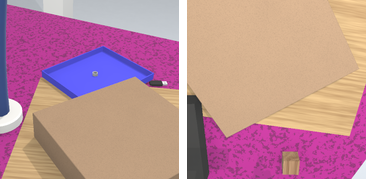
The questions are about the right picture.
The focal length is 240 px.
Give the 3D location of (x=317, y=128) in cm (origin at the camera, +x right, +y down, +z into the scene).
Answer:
(8.0, 7.5, 47.6)

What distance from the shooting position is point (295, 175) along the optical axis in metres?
0.514

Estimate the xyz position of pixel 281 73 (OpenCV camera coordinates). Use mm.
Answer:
(8, -24, 371)

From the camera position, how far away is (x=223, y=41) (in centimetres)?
34.9

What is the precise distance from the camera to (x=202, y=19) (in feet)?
1.104

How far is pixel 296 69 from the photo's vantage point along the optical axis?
0.369 metres

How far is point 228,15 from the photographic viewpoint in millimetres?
337

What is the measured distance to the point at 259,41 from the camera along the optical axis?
0.352 metres

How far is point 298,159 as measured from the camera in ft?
1.541

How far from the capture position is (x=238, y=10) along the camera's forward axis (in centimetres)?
33.5

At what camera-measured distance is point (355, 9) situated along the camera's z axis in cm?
40.1
